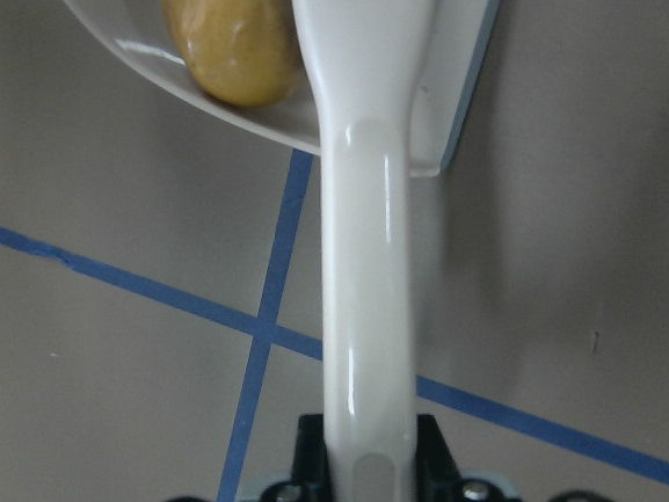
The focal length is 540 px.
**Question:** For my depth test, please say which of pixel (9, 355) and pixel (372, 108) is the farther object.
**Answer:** pixel (9, 355)

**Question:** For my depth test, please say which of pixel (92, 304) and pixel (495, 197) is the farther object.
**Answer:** pixel (92, 304)

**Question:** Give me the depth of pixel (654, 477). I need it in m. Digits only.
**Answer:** 0.218

